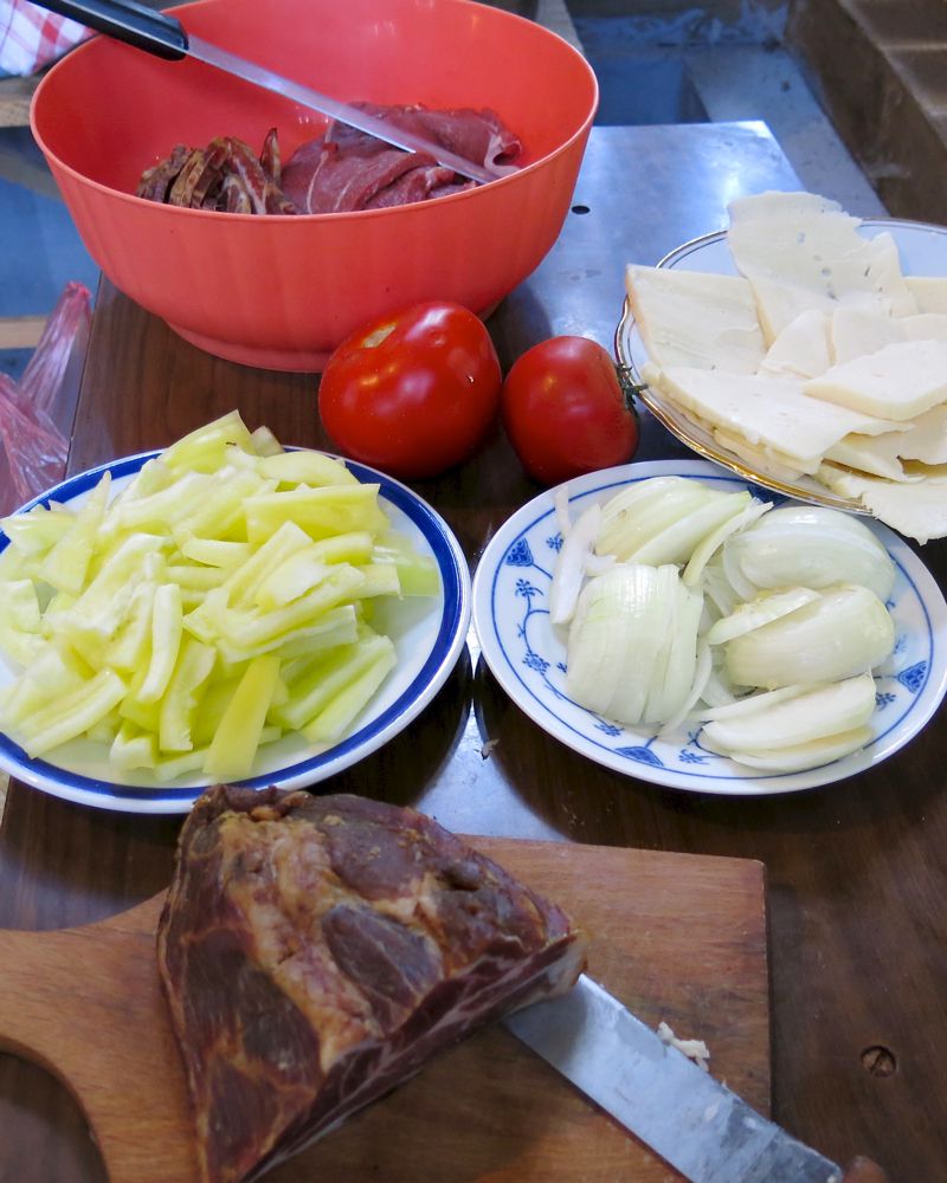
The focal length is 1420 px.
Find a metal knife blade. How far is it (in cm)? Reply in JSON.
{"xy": [334, 108], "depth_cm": 75.8}
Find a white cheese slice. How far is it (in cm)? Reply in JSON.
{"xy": [766, 411], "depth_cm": 63.8}
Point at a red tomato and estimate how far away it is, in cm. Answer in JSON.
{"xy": [413, 390], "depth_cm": 65.4}
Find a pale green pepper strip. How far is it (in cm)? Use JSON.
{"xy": [292, 612], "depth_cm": 55.4}
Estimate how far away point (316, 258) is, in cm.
65.7
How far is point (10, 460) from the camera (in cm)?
85.9
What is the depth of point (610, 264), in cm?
83.4
